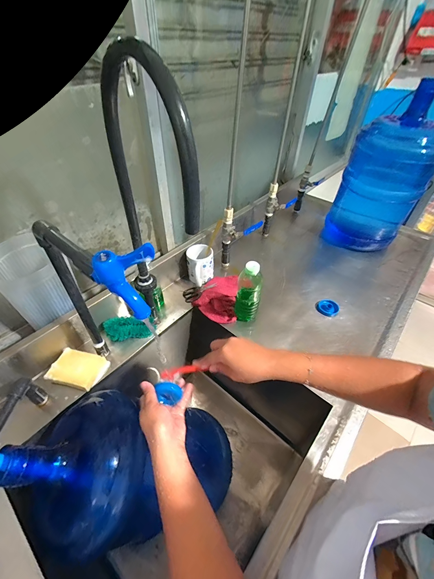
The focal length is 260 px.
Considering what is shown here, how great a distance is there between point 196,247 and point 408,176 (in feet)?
2.230

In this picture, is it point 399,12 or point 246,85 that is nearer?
point 246,85

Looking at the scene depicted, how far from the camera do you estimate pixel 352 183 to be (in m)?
0.837

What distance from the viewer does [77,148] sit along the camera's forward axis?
0.576 m

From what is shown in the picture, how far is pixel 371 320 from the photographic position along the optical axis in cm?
74.3

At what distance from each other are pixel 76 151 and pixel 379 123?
829 millimetres

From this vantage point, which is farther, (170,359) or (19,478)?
(170,359)

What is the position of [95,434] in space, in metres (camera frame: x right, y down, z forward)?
(-0.221, 0.264, 0.471)

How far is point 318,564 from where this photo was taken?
0.755 ft

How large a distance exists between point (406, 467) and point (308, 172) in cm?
100.6

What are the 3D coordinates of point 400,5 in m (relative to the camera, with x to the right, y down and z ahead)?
(0.914, -1.412, 1.284)

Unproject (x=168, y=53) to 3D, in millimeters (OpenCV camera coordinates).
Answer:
(-156, -758, 829)

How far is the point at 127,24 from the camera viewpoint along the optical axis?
50.8 cm

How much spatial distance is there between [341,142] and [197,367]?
5.466ft

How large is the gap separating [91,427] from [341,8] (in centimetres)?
227.3

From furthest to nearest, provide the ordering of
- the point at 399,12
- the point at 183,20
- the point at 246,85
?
the point at 399,12 > the point at 246,85 > the point at 183,20

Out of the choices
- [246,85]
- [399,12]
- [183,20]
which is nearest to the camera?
[183,20]

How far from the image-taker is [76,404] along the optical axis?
55.5 cm

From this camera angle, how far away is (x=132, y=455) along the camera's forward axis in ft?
1.461

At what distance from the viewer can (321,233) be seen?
101.2 cm

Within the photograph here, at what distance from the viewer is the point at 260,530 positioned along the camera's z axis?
2.282 ft

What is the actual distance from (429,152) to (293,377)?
0.737 meters

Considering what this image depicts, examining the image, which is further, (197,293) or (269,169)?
(269,169)
